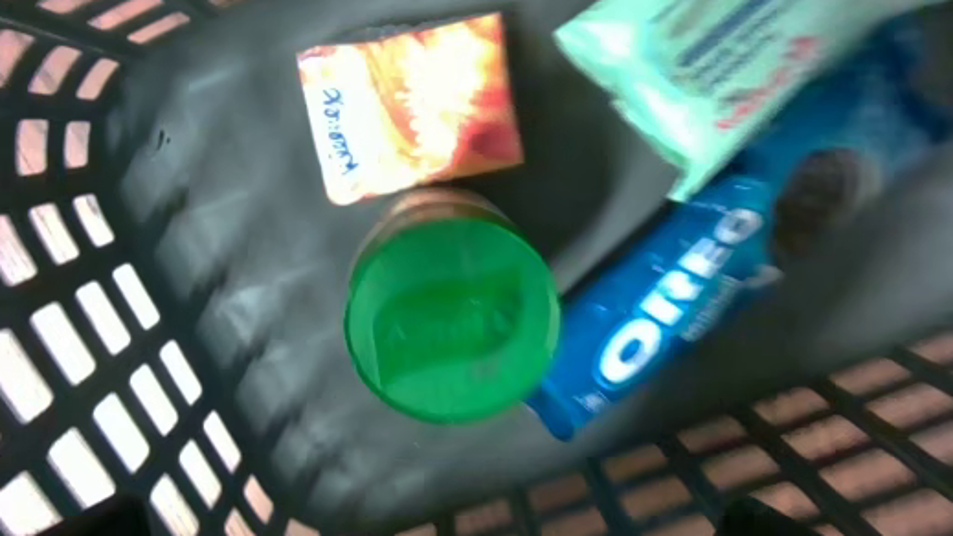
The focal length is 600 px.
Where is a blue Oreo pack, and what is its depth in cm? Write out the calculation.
Pixel: (654, 301)
Edges: (541, 385), (908, 85)
Size in the image = √((908 − 541)² + (385 − 85)²) = 474 px
True size ≈ 18.3 cm
Depth = focal length × true size ÷ size in the image = 600 × 18.3 ÷ 474 = 23.2 cm
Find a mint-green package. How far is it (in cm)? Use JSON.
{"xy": [704, 54], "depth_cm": 21.5}
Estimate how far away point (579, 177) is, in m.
0.247
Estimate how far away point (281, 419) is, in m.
0.279
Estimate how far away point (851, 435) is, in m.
0.239
